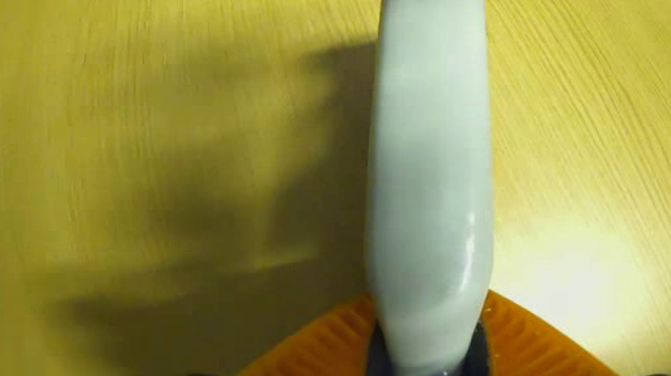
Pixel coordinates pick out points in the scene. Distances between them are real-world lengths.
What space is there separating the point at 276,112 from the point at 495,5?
13.0cm

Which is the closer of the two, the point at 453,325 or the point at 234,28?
the point at 453,325

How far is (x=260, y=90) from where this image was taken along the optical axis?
7.58 inches

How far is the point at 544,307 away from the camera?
0.167 m

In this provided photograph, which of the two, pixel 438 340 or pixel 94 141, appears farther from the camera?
pixel 94 141

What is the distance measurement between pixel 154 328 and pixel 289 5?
0.651ft

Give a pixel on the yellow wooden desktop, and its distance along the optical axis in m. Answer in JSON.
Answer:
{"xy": [161, 43], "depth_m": 0.204}

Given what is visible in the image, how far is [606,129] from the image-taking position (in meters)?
0.173

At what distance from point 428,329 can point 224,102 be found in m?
0.148

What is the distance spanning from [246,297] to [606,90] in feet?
0.687

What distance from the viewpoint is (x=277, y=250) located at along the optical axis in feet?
0.601

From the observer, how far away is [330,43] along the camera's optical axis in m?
0.192

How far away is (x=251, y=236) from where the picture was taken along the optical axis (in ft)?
0.608

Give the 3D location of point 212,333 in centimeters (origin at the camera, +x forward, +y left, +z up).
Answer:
(18.2, 6.0, -8.0)

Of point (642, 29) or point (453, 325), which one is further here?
point (642, 29)

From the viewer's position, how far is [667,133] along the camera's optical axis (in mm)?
169

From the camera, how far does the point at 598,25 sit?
0.590 ft

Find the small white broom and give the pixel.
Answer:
(432,149)

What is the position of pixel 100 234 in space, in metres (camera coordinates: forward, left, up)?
(0.195, 0.124, -0.034)
